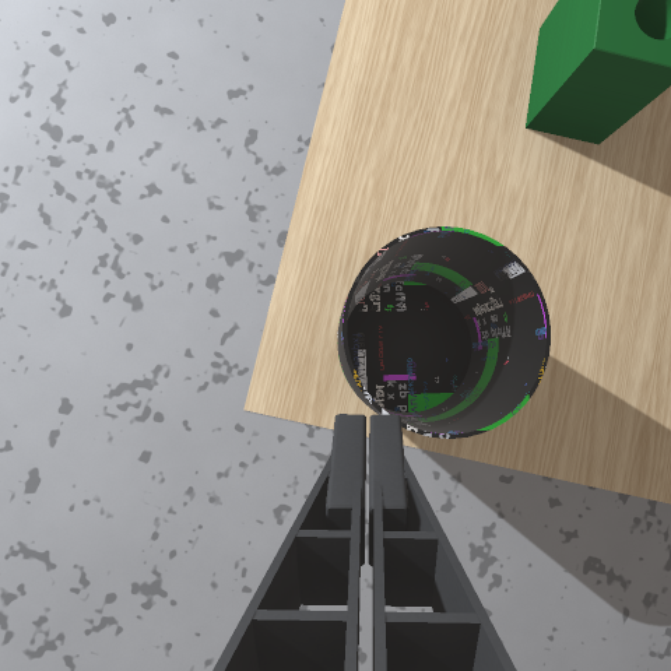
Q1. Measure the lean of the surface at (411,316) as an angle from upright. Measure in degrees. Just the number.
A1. 90

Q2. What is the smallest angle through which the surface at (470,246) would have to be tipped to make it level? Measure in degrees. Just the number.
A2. 90

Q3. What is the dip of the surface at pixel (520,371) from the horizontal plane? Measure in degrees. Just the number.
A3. 89

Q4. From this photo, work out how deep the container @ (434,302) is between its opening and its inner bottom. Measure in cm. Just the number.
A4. 8

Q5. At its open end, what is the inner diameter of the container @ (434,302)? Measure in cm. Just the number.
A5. 8

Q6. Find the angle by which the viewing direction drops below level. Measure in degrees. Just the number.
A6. 84

